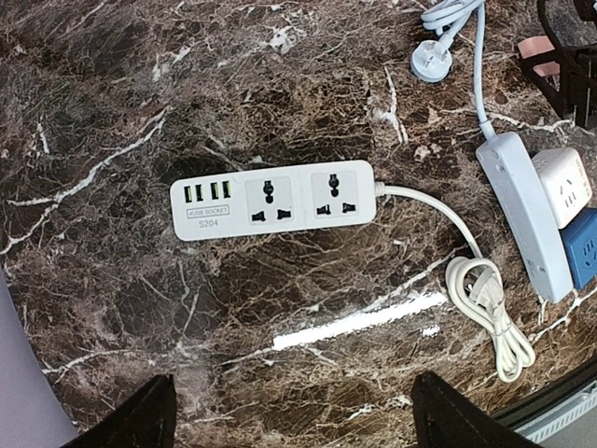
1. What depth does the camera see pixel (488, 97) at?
approximately 25 cm
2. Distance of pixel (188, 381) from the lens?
approximately 29 cm
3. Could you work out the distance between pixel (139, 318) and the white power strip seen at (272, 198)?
approximately 18 cm
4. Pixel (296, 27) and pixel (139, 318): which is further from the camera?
pixel (139, 318)
